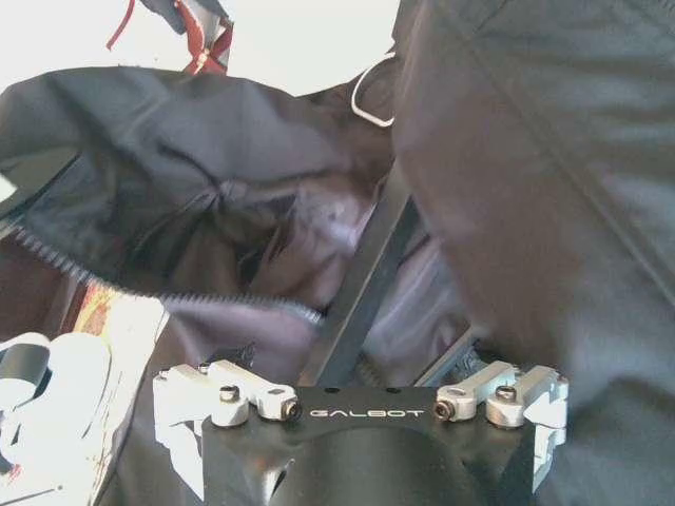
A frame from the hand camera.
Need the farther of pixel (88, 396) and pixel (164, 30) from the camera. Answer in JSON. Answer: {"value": "pixel (164, 30)"}
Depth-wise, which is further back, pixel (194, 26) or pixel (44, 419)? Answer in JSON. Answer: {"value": "pixel (194, 26)"}
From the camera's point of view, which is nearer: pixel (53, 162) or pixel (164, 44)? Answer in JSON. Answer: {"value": "pixel (53, 162)"}
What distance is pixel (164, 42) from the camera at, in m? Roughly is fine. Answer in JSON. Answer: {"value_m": 2.6}
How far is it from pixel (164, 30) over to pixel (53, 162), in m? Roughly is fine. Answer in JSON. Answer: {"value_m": 2.9}
